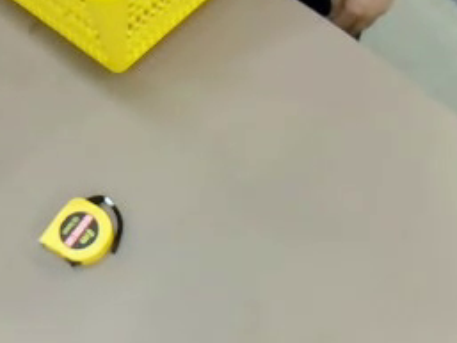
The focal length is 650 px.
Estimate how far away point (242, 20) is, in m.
0.721
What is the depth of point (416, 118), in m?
0.660
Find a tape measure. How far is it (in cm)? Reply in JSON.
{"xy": [80, 235], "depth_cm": 61.0}
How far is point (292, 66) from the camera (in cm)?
69.3
